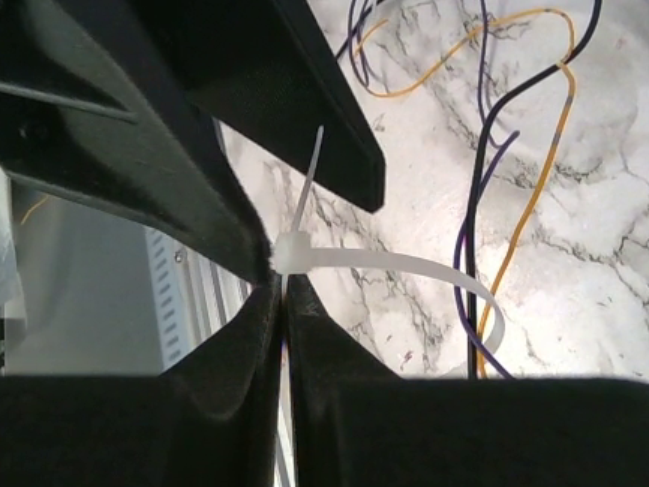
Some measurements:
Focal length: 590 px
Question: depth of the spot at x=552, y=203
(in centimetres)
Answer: The spot at x=552, y=203 sits about 25.4 cm away.

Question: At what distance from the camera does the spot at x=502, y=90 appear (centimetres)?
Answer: I'd estimate 27.5 cm.

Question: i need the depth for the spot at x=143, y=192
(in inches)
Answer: Looks like 4.5 in.

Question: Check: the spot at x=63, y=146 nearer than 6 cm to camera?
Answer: no

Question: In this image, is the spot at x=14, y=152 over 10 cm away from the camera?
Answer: yes

